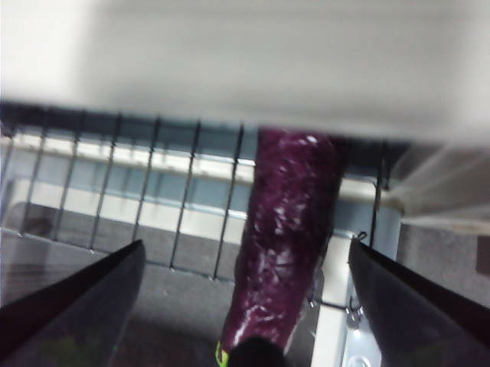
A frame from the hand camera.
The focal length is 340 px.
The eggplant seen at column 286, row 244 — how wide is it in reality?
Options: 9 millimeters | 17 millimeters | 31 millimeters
31 millimeters
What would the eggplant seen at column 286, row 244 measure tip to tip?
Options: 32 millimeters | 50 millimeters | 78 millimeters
78 millimeters
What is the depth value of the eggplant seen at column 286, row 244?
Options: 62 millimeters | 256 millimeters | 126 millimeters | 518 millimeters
126 millimeters
